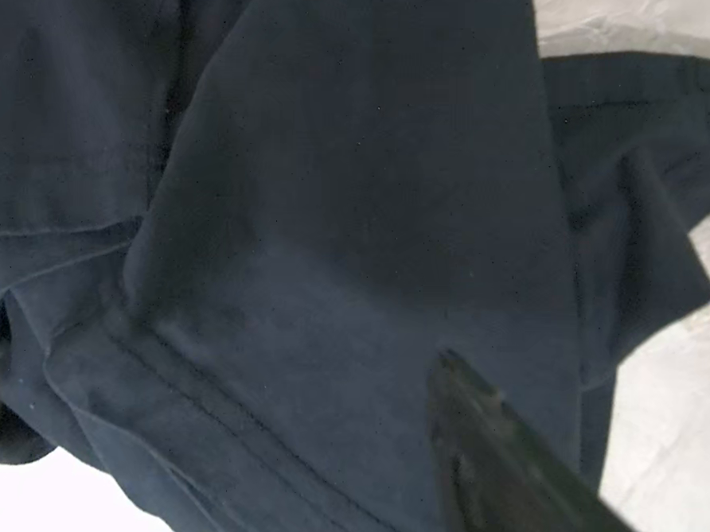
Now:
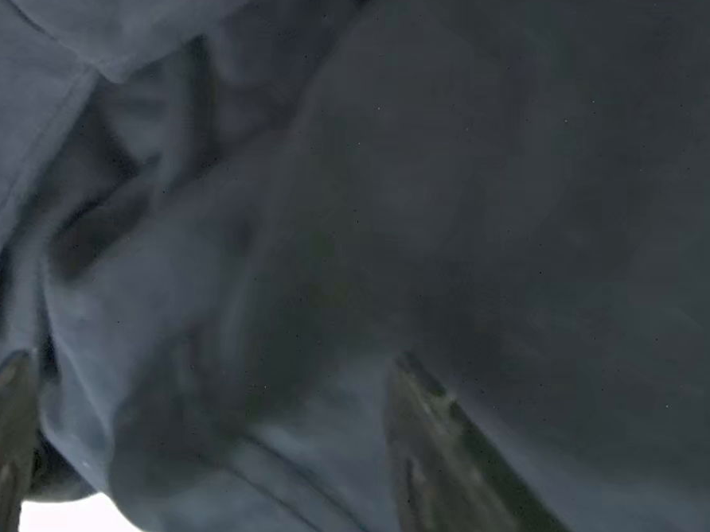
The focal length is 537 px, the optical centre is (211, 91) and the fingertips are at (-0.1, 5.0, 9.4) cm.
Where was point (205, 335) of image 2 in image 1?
[122, 266]
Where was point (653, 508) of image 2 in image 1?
[463, 346]
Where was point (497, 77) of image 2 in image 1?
[334, 67]
